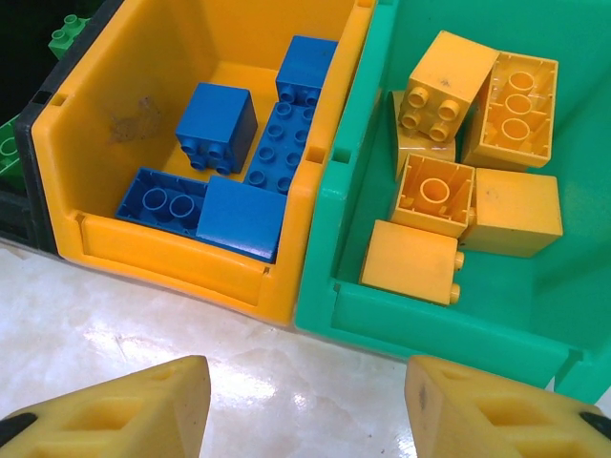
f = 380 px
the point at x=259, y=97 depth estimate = 252 mm
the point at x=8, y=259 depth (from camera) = 220 mm
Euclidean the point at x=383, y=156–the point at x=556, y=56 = 99 mm
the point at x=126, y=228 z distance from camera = 170 mm
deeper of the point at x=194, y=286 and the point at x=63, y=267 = the point at x=63, y=267
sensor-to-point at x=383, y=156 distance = 227 mm
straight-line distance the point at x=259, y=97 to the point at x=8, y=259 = 183 mm
